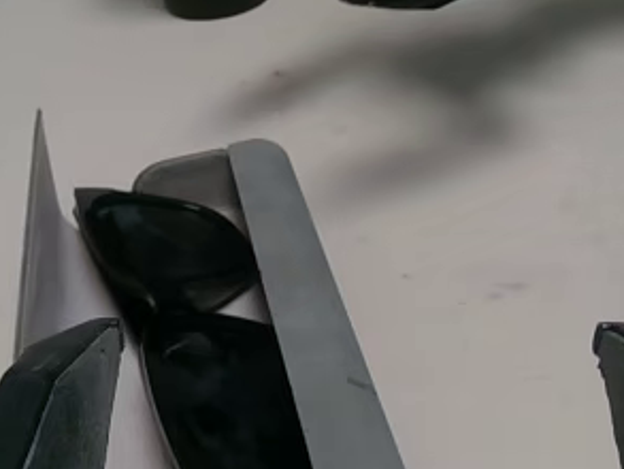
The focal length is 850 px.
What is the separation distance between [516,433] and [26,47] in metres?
0.344

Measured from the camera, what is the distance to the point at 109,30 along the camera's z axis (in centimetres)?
44.5

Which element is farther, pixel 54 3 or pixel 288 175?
pixel 54 3

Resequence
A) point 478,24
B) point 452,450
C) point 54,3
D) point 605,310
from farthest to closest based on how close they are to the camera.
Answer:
1. point 54,3
2. point 478,24
3. point 605,310
4. point 452,450

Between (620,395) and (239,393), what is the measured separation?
12.1 centimetres

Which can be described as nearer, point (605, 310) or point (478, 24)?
point (605, 310)

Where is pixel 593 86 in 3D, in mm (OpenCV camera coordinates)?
(113, -59, 340)

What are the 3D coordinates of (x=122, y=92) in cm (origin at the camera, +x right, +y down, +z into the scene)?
(-8.9, -6.6, 38.8)

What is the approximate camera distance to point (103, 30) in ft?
1.463

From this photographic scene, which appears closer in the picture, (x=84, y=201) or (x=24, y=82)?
(x=84, y=201)

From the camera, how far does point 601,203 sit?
28.0 centimetres

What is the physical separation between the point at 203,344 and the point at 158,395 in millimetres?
19

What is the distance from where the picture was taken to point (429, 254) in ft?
0.889

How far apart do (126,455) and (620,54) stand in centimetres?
26.3

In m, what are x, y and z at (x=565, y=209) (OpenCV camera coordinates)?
(0.084, -0.008, 0.281)

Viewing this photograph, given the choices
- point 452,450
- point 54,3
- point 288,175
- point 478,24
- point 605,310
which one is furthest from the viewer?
point 54,3

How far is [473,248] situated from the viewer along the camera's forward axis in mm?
271

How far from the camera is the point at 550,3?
0.403 m

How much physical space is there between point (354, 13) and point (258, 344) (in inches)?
9.60

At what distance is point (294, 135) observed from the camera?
338mm

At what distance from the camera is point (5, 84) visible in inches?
16.21

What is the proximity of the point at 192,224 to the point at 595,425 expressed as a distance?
5.28 inches

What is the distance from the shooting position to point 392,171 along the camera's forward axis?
310 mm
